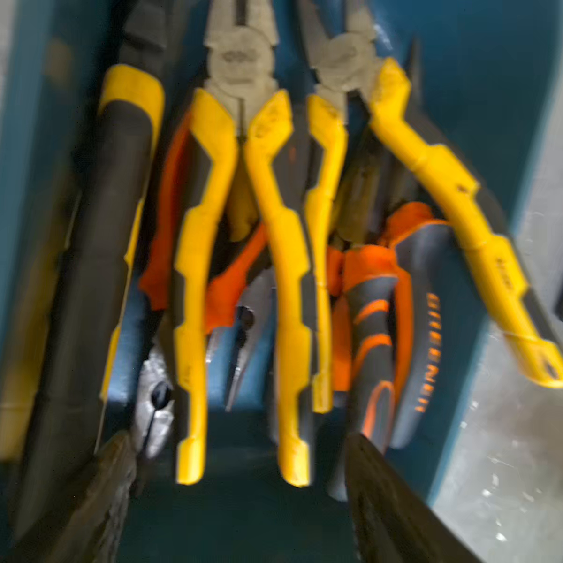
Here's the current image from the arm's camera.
the dark teal plastic storage box at (487,122) forward separation from the gripper tips along the gripper's pointing direction	8.0cm.
Vertical gripper aim correction toward the dark teal plastic storage box at (487,122) (wrist cam)	Up.
left/right shift for the dark teal plastic storage box at (487,122)	Right by 10.4cm.
